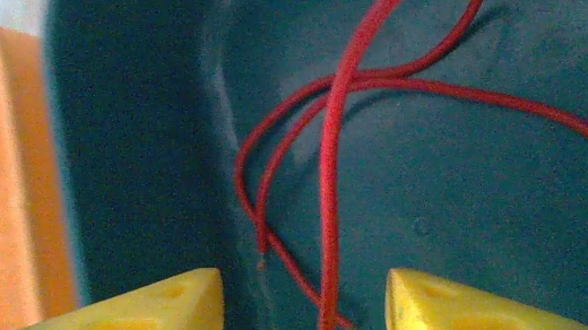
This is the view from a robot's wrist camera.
Seen from the wrist camera, the teal tray located at (132,17) is offset from the fingertips by fifty-nine millimetres to the left.
Moving straight along its axis, the tool tip reaches the level of the teal tray located at (132,17) after eighty-seven millimetres.
As shown by the wrist cam, the gripper reaches the teal tray located at (132,17) in aim by moving up.
